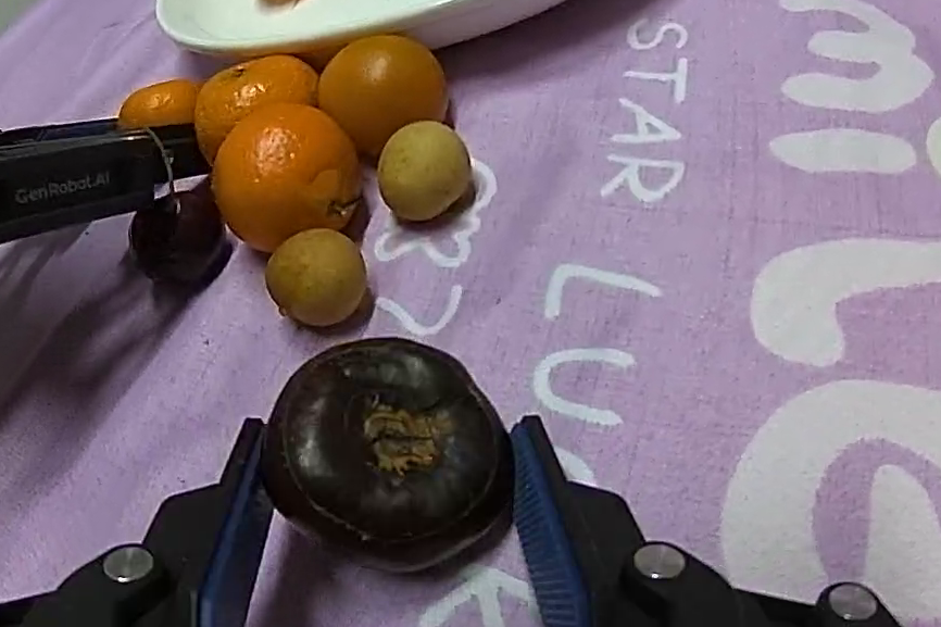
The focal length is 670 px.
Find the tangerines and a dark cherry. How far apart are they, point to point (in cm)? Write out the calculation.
Tangerines: pixel (288, 171), depth ≈ 16.7 cm
Dark cherry: pixel (179, 233), depth ≈ 18.1 cm
Gap across the image ≈ 3.7 cm
Depth gap = 18.1 − 16.7 = 1.4 cm
Distance = √(gap across the image² + depth gap²) = √(3.7² + 1.4²) = 4.0 cm
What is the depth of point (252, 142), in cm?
17.0
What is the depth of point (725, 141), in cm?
15.8
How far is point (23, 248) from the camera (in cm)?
24.9
